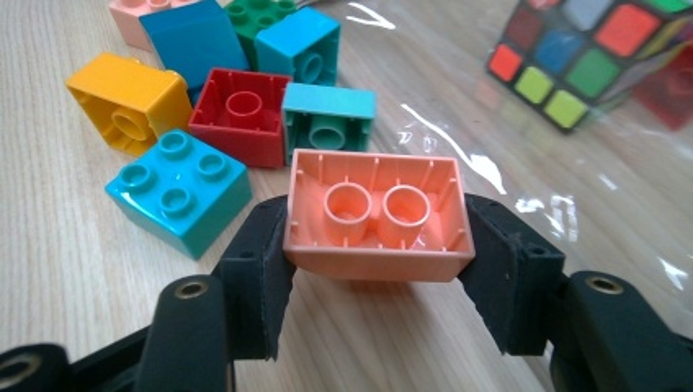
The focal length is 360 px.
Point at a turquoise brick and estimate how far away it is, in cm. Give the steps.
Location: (182, 191)
Edges: (145, 230), (215, 150)
Span in pixels = √((215 - 145)² + (230 - 150)²) = 106 px
True span ≈ 3.5 cm
Distance from the camera = focal length · true span / span in pixels = 360 · 3.5 / 106 = 11.9 cm
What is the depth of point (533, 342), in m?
0.071
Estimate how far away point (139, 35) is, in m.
0.166
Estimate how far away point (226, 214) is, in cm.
12.2
